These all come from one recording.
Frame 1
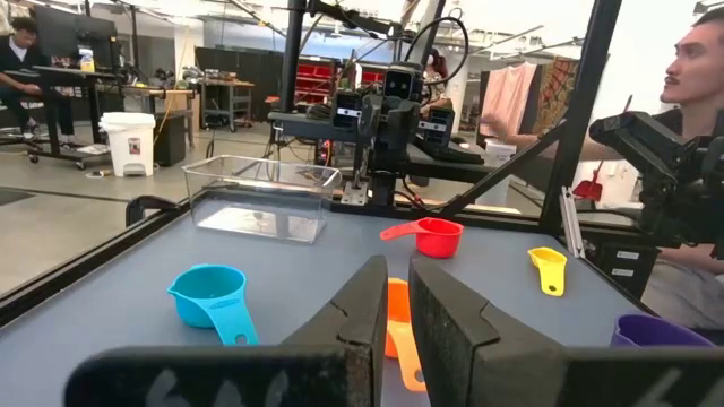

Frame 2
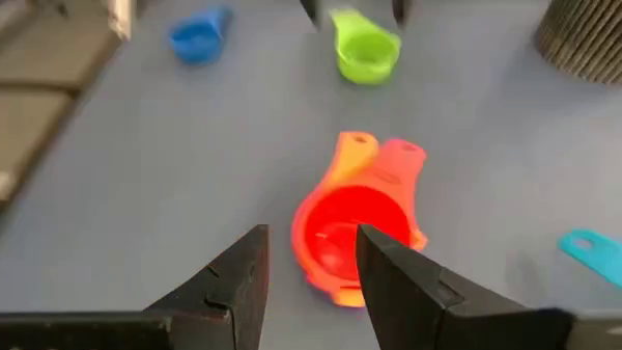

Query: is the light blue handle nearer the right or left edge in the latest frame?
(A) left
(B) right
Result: B
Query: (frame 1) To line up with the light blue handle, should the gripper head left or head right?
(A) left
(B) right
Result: A
